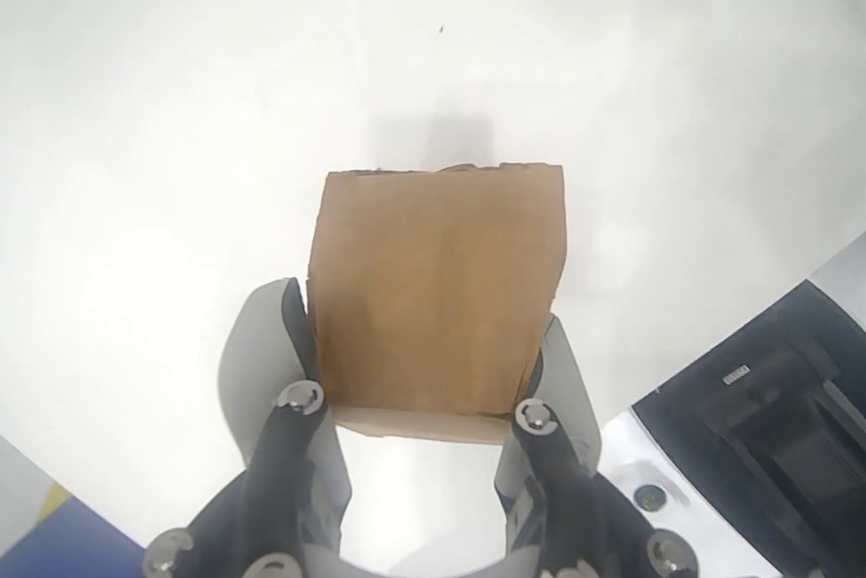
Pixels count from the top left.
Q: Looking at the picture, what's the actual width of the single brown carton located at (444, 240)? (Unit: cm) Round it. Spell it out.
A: Seven centimetres.
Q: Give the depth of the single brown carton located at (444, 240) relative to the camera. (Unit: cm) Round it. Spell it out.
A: Eleven centimetres.
